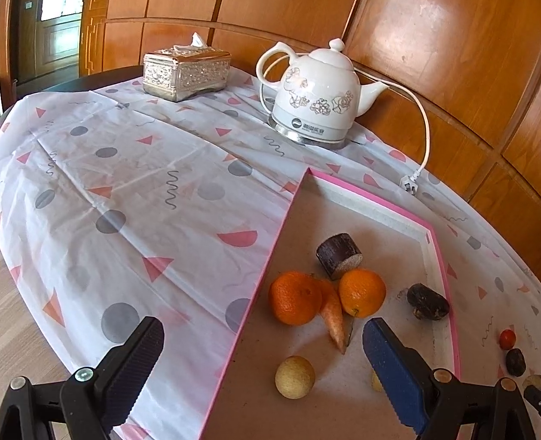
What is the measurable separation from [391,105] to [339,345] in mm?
484

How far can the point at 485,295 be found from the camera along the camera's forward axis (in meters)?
0.296

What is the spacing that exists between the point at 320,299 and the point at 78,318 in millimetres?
184

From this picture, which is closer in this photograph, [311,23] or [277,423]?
[277,423]

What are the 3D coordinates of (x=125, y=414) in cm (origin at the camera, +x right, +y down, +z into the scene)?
(-4.7, 6.2, 5.8)

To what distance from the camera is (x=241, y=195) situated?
0.950 ft

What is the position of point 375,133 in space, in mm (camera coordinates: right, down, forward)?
(225, -190, 515)

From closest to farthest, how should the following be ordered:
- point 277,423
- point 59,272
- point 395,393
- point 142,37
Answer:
point 395,393
point 277,423
point 59,272
point 142,37

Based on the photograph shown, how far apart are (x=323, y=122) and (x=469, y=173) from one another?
32.9cm

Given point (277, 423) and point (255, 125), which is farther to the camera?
point (255, 125)

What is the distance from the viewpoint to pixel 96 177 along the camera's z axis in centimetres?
25.3

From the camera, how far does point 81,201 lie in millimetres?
220

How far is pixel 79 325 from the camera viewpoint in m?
0.149

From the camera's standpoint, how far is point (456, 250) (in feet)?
1.112

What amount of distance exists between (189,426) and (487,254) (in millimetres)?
488

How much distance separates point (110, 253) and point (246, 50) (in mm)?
624

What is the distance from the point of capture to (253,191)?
0.985 feet

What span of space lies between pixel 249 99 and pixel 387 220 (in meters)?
0.397

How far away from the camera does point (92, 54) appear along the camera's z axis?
58.61 inches

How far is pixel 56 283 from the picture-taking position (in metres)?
0.163

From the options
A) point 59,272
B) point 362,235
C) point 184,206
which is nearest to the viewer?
point 59,272

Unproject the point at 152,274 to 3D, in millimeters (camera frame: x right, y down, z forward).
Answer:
(-92, 41, 188)

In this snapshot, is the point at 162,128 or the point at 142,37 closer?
the point at 162,128
